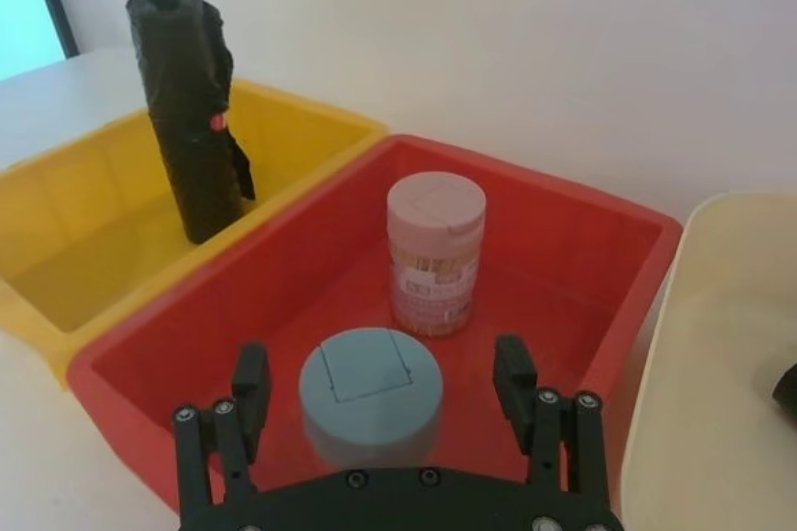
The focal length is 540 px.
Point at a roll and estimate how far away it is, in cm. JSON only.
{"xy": [187, 115], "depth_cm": 31.3}
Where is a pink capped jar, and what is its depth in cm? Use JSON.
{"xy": [436, 254], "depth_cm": 26.2}
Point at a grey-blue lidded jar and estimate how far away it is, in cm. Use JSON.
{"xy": [371, 390], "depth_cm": 18.1}
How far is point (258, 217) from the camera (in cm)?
28.6
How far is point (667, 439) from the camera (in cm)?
25.2
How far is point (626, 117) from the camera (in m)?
0.34
